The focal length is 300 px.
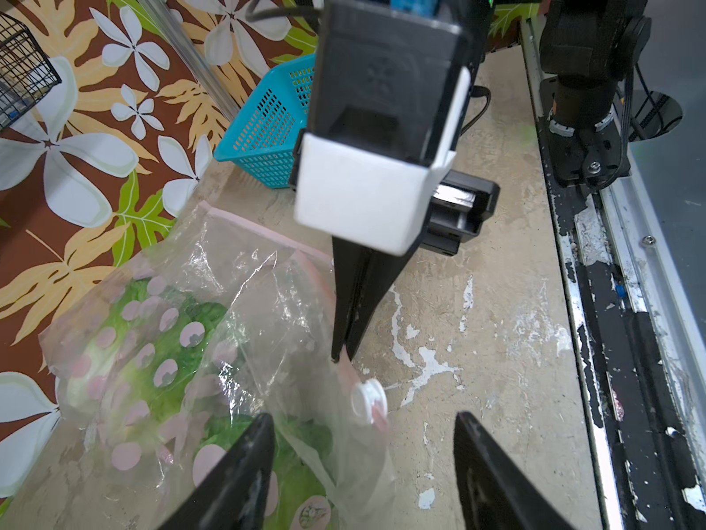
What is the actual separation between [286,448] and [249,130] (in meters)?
0.505

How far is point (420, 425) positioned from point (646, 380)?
0.634 feet

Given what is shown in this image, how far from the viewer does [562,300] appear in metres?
0.289

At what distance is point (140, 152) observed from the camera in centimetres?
64.8

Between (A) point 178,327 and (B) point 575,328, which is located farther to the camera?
(A) point 178,327

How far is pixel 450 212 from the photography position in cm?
15.2

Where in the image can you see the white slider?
(368, 400)

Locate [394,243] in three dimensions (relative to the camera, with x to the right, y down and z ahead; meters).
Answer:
(0.010, -0.005, 0.071)

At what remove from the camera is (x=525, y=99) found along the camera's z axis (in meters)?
0.449

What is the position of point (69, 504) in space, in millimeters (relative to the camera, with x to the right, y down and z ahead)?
(-363, 288, 401)

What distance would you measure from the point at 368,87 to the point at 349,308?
0.356 feet

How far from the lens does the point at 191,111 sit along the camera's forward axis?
29.88 inches

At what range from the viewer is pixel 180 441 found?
1.016ft

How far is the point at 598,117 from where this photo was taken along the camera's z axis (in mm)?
344

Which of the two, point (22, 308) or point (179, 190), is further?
point (179, 190)

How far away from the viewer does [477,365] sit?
11.47 inches

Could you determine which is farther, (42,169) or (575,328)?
(42,169)

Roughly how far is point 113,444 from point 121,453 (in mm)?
13
